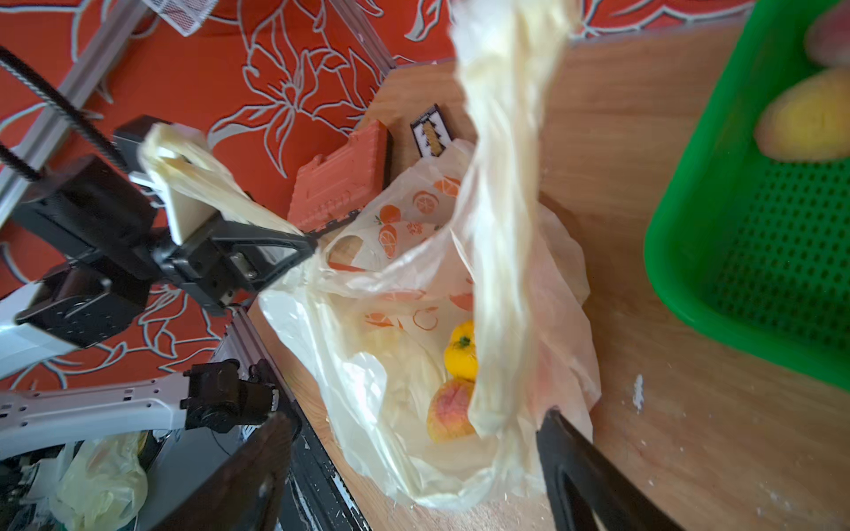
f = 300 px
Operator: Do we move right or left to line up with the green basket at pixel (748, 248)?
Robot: Looks like right.
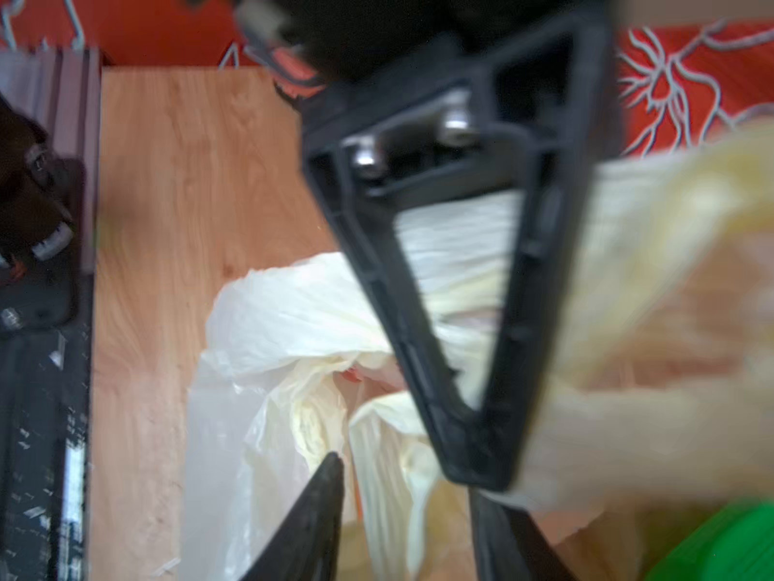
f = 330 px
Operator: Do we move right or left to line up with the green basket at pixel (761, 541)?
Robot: Looks like right.
